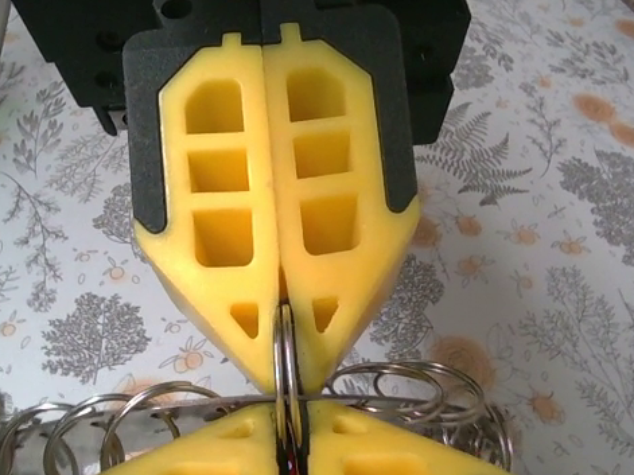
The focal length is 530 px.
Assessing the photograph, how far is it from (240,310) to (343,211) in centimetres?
2.6

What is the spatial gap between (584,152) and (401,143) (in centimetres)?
44.4

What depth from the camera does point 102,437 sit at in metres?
0.271

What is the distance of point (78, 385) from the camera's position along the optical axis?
29.4 centimetres

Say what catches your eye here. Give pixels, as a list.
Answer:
- keyring (284, 350)

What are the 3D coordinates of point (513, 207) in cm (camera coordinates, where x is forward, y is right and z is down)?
(42.4, 15.5, -2.3)

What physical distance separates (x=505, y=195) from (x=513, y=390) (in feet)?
0.541

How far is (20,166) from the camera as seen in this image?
38.2cm

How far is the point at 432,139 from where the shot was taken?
0.524ft

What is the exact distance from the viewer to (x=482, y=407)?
30.1 centimetres

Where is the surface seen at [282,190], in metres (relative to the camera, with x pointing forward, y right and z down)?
(0.093, -0.006, -0.008)

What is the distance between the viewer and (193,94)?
0.095m

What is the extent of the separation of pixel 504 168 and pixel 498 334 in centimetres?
16.0

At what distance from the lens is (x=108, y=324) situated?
318mm

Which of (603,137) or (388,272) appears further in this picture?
(603,137)

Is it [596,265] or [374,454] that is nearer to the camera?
[374,454]

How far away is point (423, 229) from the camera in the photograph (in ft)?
1.306

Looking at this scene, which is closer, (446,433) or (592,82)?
(446,433)
